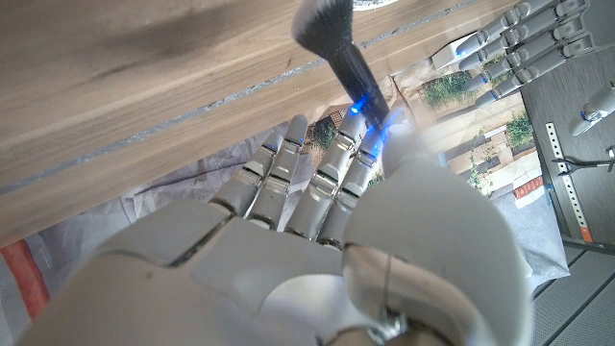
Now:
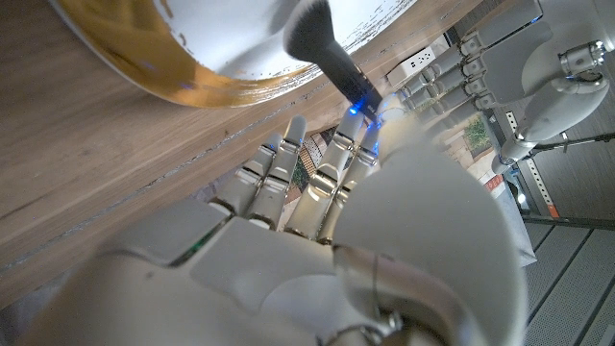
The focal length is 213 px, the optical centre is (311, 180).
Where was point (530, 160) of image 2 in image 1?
[567, 177]
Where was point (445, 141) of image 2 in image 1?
[485, 134]
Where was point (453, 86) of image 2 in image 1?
[537, 31]
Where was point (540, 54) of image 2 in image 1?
out of view
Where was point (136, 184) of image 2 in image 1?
[201, 98]
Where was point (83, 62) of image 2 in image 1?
out of view
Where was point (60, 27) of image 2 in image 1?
out of view
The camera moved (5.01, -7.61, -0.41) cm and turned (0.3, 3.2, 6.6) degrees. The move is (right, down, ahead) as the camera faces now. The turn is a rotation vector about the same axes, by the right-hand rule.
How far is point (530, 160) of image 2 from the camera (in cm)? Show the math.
In image 1: (567, 177)
Lens distortion: small
With the camera's turn undone = (567, 177) rotated by (-0.3, -3.2, -6.6) degrees = (538, 151)
Parallax in y = 151 − 160 = -9 px, too small to triangulate
Estimated depth ≈ 158.6 cm
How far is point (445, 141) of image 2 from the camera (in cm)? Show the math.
In image 1: (485, 134)
Lens distortion: small
With the camera's turn undone = (485, 134) rotated by (-0.3, -3.2, -6.6) degrees = (460, 119)
Parallax in y = 119 − 141 = -22 px
Pixels from centre = 119 − 180 = -61 px
Depth = (focal length × move down − pixels from centre × move ahead) / parallax = (213 × (-7.61) − (-61) × (-0.41)) / (-22) = (-1620.93 − 25.01) / (-22) = -1645.94 / (-22) = 74.8 cm
